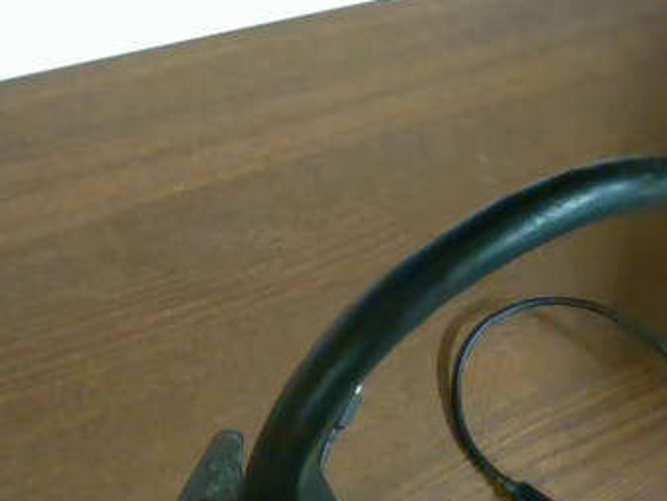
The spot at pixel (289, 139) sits 495 mm from the camera.
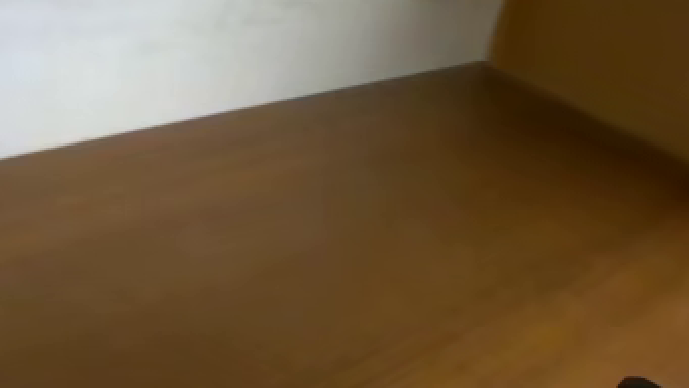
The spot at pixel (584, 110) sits 1061 mm from the camera.
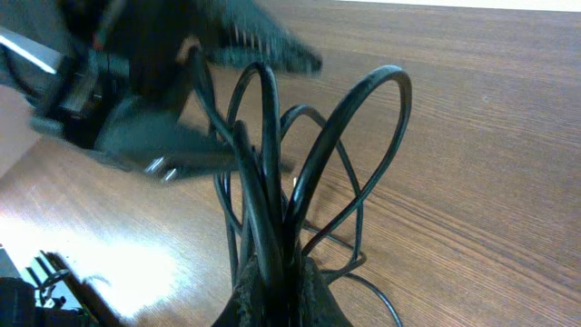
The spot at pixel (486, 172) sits 369 mm from the camera.
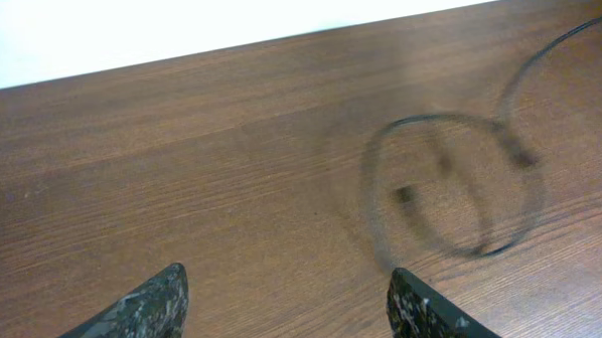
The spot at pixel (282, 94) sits 469 mm from the camera.
